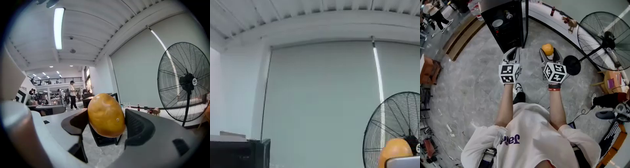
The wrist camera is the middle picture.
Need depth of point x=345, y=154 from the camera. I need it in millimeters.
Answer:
Roughly 1386 mm.
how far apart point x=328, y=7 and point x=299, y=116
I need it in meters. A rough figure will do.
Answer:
Roughly 1.86 m in a straight line.
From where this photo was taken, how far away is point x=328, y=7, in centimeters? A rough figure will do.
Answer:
Maybe 193 cm.
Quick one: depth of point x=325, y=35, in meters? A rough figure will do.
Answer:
It's 2.10 m away.
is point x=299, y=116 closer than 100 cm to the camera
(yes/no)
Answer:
no
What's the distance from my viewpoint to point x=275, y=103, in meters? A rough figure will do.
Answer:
1.85 m from the camera.
